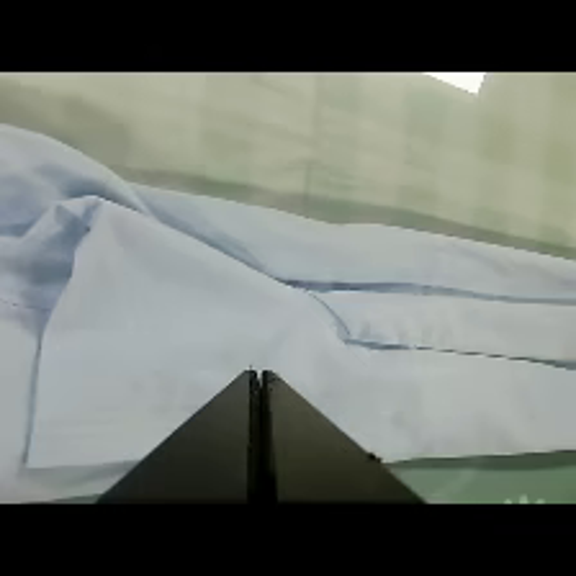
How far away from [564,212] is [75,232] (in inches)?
16.16

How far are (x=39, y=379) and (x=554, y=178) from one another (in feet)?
1.439

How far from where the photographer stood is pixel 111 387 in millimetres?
336

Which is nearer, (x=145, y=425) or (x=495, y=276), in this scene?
(x=145, y=425)

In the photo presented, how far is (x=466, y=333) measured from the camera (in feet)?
1.553

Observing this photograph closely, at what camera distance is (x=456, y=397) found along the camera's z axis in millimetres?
464

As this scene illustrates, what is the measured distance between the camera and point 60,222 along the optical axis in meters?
0.321

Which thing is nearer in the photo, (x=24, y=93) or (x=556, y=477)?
(x=24, y=93)

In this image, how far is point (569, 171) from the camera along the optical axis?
53.4 cm

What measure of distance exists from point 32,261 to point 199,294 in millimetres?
93

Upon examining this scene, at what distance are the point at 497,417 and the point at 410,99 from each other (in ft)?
0.829

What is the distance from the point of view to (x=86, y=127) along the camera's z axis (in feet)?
1.113

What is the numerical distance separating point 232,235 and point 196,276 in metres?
0.039

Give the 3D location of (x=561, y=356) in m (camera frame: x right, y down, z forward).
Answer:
(0.248, 0.049, 0.523)

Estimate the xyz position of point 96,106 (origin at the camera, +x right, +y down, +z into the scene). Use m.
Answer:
(-0.095, -0.106, 0.342)

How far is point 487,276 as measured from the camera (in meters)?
0.483

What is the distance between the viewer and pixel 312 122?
1.347 feet

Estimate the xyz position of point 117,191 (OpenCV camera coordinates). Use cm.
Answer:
(-8.4, -5.9, 34.3)

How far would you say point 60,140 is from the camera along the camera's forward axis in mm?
331

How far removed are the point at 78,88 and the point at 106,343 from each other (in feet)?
0.460

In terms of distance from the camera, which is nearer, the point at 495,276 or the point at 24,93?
the point at 24,93
